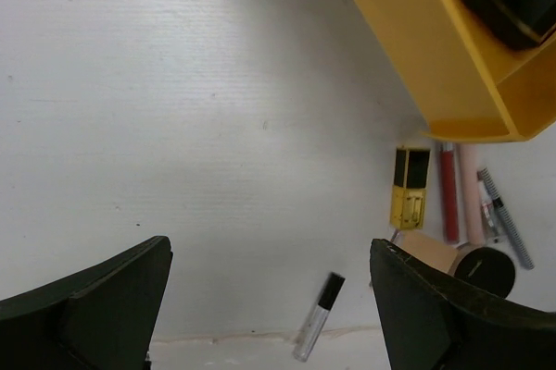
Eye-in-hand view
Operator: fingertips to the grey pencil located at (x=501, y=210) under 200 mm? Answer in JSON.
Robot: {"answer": false}
